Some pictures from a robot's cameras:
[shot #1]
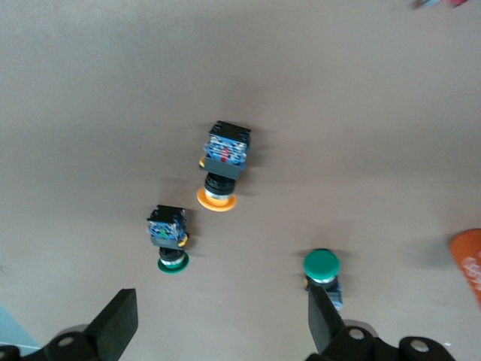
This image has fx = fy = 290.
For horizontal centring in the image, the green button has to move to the left.
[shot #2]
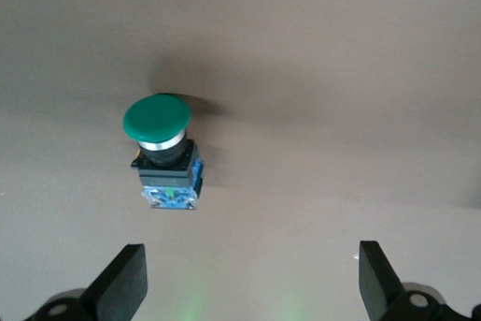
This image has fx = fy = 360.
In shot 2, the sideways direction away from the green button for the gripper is right.
